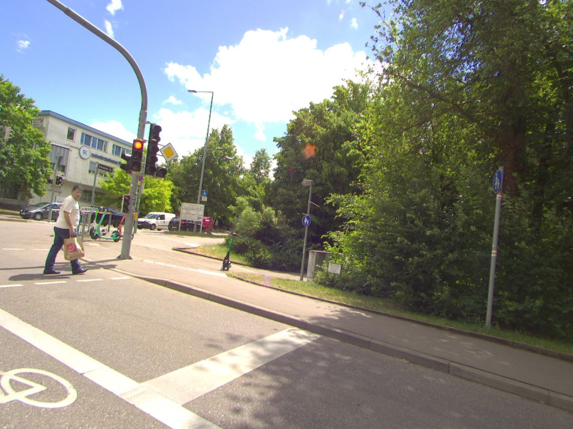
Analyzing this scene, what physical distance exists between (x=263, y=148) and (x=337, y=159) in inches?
579

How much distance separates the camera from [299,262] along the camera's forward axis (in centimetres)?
2091

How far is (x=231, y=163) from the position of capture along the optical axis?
27.8 m

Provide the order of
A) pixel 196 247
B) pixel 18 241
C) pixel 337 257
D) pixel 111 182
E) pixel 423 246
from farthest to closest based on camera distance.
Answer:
pixel 111 182, pixel 196 247, pixel 337 257, pixel 18 241, pixel 423 246

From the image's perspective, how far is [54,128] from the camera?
1485 inches

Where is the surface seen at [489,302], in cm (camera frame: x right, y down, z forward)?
(418, 177, 742)

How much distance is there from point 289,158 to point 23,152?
23709mm

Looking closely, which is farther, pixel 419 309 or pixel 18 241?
pixel 18 241

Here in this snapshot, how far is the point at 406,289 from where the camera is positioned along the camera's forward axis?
800cm

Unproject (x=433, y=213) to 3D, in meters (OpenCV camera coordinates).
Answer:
(3.16, -0.02, 7.72)

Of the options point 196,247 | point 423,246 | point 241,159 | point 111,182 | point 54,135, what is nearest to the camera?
point 423,246

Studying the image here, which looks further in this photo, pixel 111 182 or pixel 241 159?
pixel 111 182

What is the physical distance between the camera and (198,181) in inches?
1046

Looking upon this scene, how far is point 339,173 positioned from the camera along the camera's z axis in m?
22.0

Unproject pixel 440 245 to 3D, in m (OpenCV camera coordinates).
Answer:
(3.35, 0.66, 7.83)

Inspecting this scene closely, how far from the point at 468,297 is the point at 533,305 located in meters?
1.20

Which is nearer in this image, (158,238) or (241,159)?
(158,238)

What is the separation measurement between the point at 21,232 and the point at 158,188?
3180 centimetres

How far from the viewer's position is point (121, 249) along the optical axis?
11.4m

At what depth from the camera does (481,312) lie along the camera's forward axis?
7.47 metres

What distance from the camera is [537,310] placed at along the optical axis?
269 inches

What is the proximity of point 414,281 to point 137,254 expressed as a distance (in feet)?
26.6

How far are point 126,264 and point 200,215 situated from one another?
627 inches
